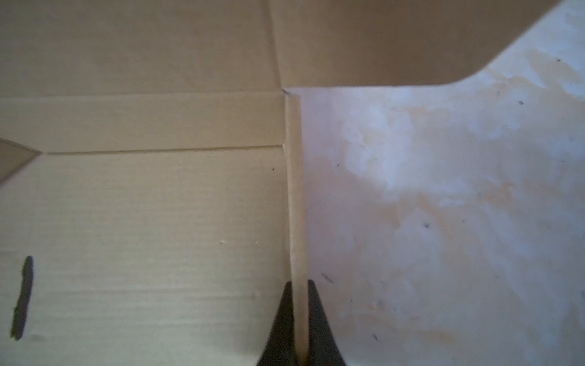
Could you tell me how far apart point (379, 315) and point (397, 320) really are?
9 mm
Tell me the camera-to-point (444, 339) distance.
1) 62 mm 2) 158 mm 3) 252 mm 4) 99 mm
4
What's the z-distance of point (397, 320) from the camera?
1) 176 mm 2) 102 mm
2
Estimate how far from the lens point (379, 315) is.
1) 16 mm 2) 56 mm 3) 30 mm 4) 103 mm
4
